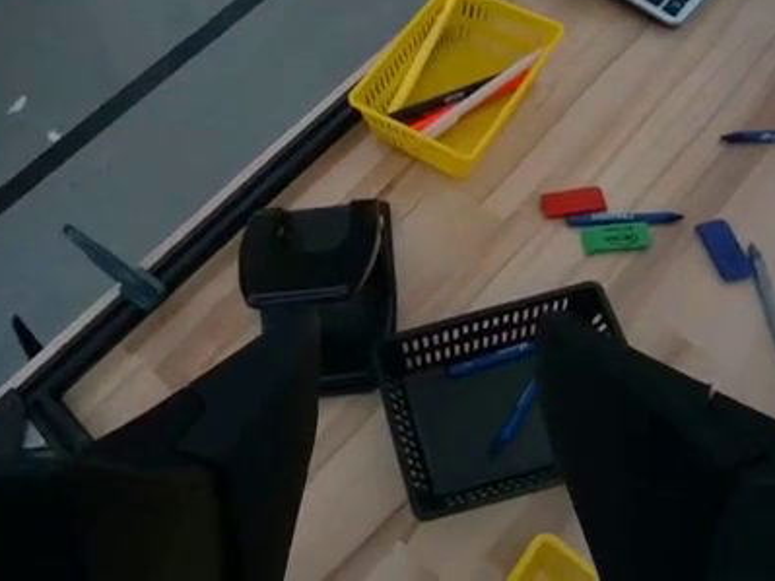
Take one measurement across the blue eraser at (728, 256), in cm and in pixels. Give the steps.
Physical span: about 4.8 cm
Edges: (708, 221), (741, 279)
Span in the image = sqrt((741 - 708)^2 + (279 - 221)^2) = 67 px
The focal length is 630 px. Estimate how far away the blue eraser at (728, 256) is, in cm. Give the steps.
Distance from the camera = focal length * physical span / span in the image = 630 * 4.8 / 67 = 45.1 cm
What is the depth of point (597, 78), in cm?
54.6
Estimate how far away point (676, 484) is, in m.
0.066
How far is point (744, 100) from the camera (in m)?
0.523
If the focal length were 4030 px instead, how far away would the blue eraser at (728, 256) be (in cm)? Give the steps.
Distance from the camera = focal length * physical span / span in the image = 4030 * 4.8 / 67 = 288.7 cm
